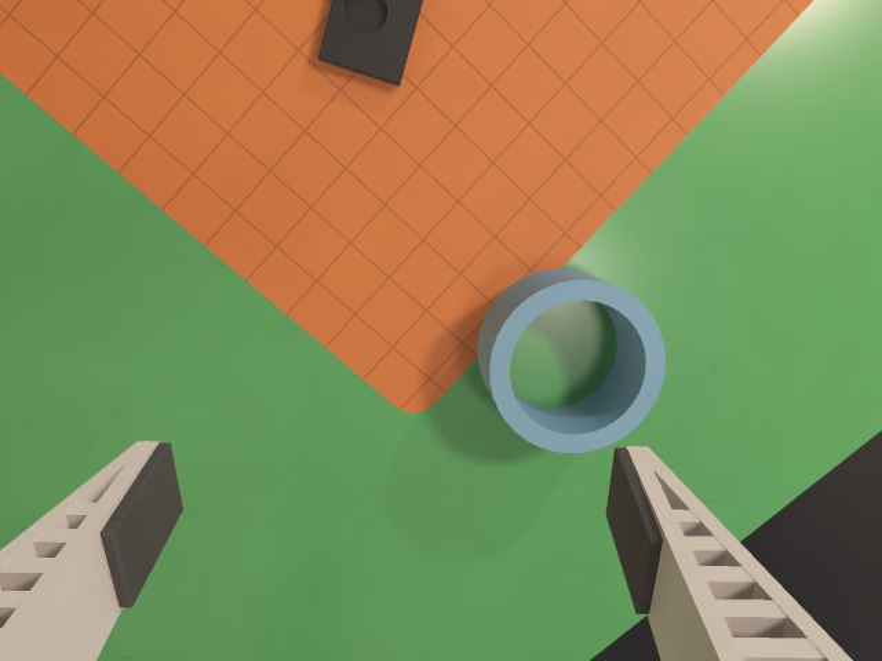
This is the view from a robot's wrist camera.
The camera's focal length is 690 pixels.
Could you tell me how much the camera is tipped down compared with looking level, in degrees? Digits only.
77
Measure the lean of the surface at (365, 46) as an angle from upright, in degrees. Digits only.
90
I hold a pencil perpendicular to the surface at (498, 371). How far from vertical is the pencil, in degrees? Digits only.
0
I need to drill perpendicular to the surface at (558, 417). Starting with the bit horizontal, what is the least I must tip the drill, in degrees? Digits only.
0
